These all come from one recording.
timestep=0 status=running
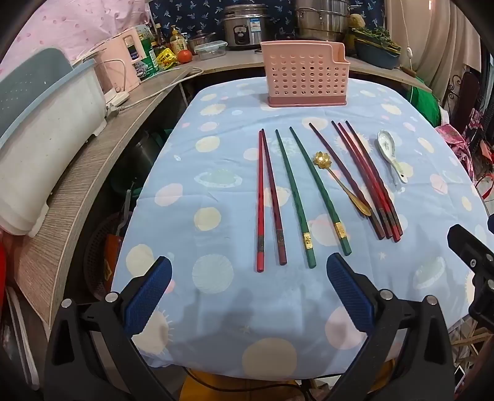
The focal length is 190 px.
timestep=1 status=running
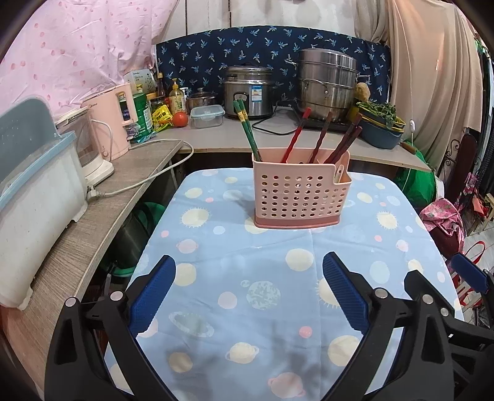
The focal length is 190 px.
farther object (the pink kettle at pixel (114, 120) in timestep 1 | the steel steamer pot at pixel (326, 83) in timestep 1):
steel steamer pot
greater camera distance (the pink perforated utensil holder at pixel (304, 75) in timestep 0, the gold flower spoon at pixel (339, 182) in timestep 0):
pink perforated utensil holder
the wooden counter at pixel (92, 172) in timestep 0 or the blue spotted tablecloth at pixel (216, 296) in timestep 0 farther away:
wooden counter
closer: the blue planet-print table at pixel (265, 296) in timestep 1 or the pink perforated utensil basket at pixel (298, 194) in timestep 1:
blue planet-print table
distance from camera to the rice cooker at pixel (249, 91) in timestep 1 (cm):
73.5
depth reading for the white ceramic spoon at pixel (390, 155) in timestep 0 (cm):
24.6
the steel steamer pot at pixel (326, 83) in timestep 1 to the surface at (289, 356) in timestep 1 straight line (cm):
83.2
